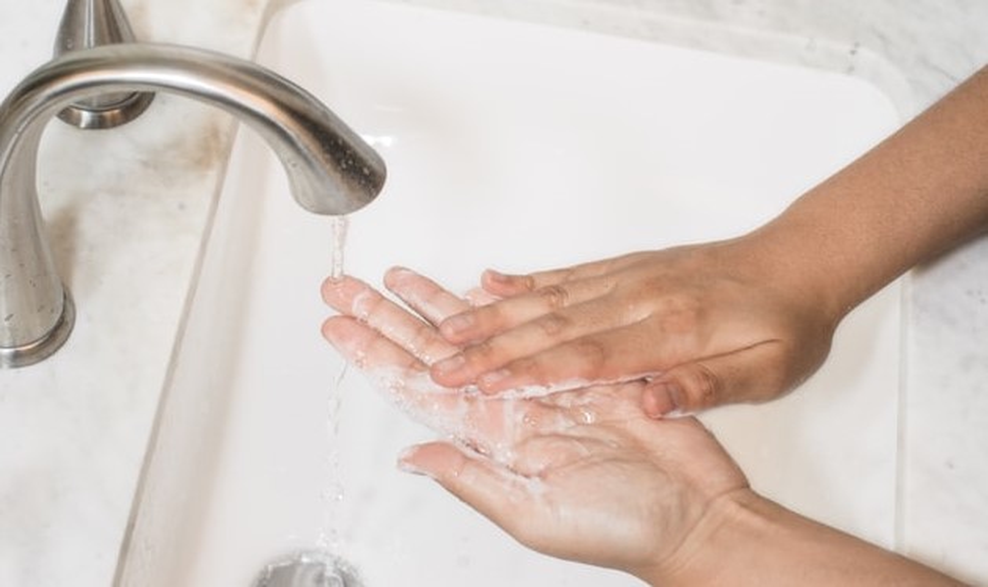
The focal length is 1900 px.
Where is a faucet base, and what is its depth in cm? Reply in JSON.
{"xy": [107, 112], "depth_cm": 101.6}
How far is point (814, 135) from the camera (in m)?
1.16
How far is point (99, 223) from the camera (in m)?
0.99
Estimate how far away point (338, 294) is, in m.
1.01
